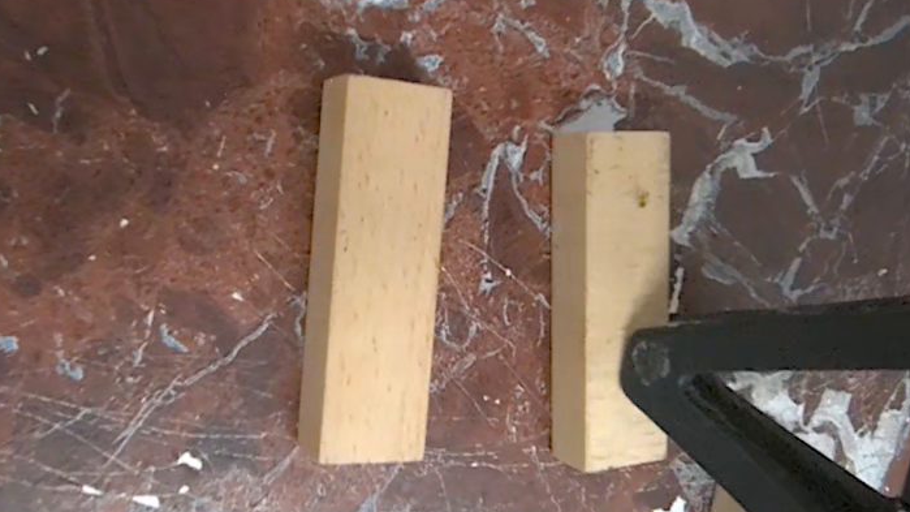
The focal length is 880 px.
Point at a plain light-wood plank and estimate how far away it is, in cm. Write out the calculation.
Location: (383, 120)
Opposite edges: (311, 267), (438, 276)
Apparent span = sqrt((438 - 311)^2 + (276 - 267)^2) = 127 px
True span: about 2.7 cm
Distance = focal length * true span / apparent span = 880 * 2.7 / 127 = 18.7 cm
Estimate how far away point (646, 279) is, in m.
0.21
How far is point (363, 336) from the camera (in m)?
0.18
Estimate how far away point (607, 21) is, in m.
0.22
